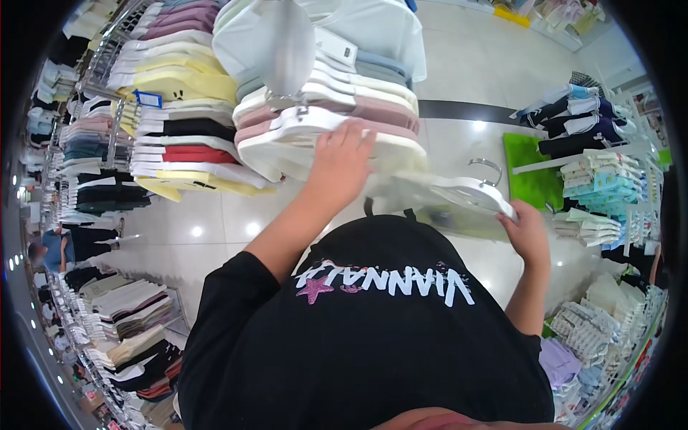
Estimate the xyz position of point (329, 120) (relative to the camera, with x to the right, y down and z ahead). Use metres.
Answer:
(-0.022, -0.181, 0.368)

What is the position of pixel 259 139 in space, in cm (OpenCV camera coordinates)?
(-18.2, -18.2, 44.7)

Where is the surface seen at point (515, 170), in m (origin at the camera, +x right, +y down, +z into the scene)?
(1.257, -0.367, 1.197)

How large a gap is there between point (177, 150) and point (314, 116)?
447 mm

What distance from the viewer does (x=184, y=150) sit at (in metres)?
0.49

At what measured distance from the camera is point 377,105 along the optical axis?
420mm

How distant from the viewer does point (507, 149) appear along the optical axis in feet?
4.28

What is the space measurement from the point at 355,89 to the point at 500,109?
184.2 centimetres

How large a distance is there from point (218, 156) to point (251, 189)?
8.08 inches

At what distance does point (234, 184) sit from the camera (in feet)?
2.12

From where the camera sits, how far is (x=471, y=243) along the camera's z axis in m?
1.47

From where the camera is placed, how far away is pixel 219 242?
72.29 inches

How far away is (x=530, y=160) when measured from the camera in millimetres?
1286

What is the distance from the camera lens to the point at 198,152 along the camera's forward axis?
50.2 centimetres

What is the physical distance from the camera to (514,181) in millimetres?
1246
